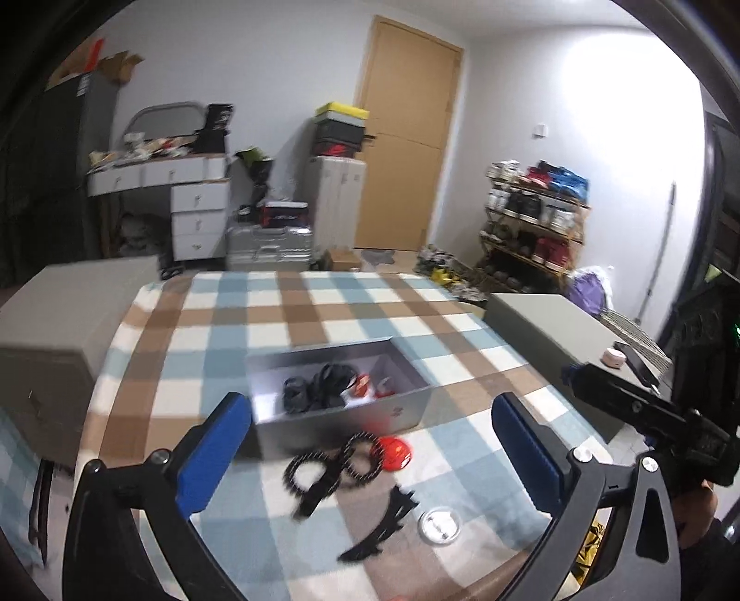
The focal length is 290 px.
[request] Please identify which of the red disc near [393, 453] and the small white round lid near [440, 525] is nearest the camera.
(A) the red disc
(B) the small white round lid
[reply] (B) the small white round lid
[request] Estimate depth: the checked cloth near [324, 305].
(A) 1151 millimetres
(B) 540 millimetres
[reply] (B) 540 millimetres
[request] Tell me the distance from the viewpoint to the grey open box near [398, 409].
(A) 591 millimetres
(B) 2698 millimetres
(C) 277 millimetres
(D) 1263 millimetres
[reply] (C) 277 millimetres
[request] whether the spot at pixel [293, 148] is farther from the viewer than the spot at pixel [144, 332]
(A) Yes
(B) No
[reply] (A) Yes
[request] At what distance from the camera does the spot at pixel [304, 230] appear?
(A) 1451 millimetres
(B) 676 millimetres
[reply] (A) 1451 millimetres
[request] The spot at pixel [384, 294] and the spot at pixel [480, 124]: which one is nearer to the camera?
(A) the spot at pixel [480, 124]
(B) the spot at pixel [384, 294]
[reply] (B) the spot at pixel [384, 294]
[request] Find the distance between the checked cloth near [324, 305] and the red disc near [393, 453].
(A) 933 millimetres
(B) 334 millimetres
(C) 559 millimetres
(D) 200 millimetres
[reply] (B) 334 millimetres
